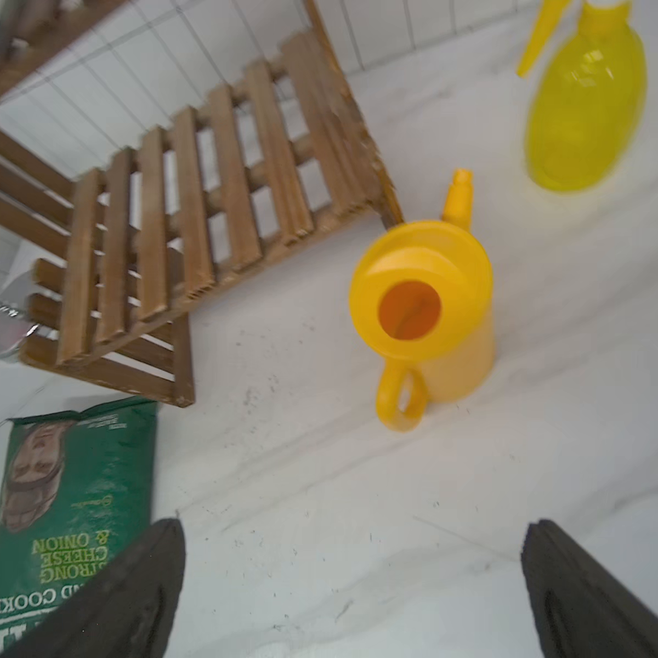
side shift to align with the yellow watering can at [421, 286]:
Right by 4 cm.
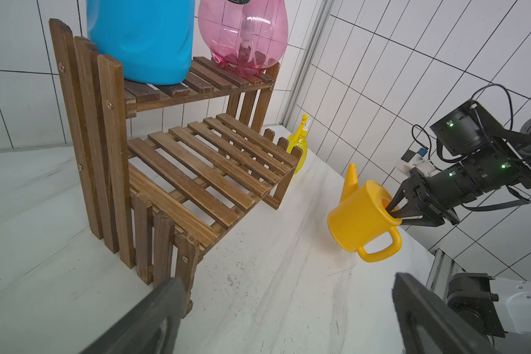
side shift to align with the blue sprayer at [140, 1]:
Left by 12 cm.
